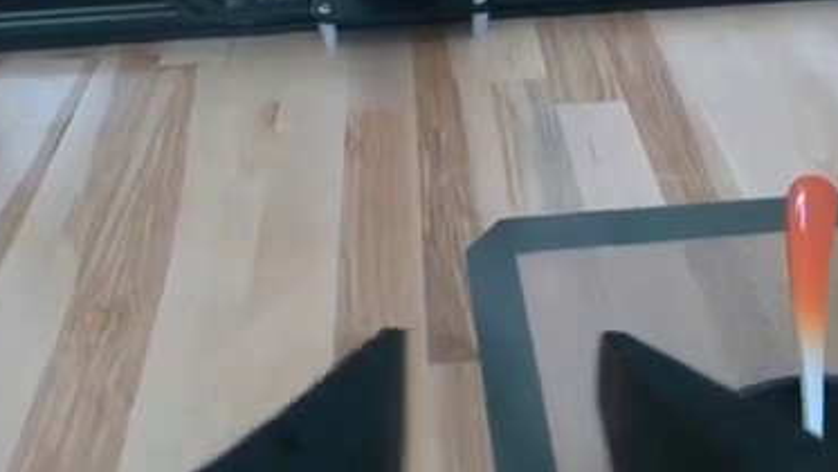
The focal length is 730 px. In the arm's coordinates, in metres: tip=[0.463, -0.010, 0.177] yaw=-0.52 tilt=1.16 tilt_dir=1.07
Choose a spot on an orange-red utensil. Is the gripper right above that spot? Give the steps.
Orange-red utensil: pixel (812, 286)
Going straight down, the gripper lands: below the picture
Error right in the picture ≈ 0.104 m
Error up in the picture ≈ 0.087 m
Picture right, in the arm's axes = (cos(yaw), sin(yaw)) = (cos(-0.52), sin(-0.52)) = (0.868, -0.497)
Picture up, in the arm's axes = (-sin(yaw), cos(yaw)) = (0.497, 0.868)
Move = error right × picture right + error up × picture up = 0.104 × (0.868, -0.497) + 0.087 × (0.497, 0.868) = (0.134, 0.024) m
Goal = tip + move = (0.463, -0.010) + (0.134, 0.024) = (0.597, 0.014) m
Length of the move = √(0.134² + 0.024²) = 0.136 m
Lined up (within 0.02 m)? 0.136 ≥ 0.02, so no
